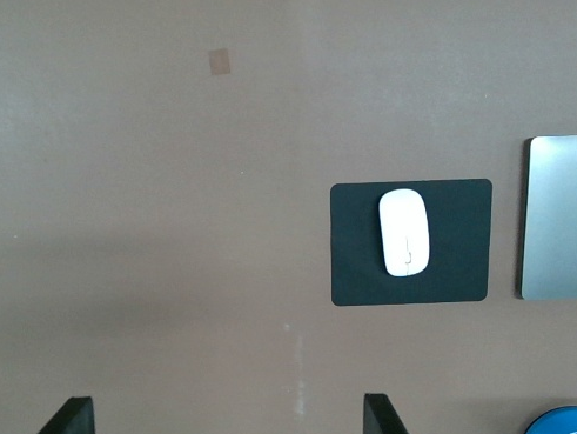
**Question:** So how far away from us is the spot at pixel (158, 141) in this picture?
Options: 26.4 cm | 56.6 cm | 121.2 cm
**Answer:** 56.6 cm

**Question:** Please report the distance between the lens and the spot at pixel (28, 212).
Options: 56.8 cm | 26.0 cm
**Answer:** 56.8 cm

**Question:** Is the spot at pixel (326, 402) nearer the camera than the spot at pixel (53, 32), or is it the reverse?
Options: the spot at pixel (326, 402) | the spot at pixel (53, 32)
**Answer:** the spot at pixel (53, 32)

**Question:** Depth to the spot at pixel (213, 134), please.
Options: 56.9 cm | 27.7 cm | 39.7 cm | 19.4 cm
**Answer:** 56.9 cm

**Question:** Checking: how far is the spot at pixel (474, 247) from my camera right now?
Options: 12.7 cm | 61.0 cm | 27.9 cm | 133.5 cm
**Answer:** 61.0 cm

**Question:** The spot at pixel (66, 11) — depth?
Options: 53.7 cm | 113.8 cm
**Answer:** 53.7 cm

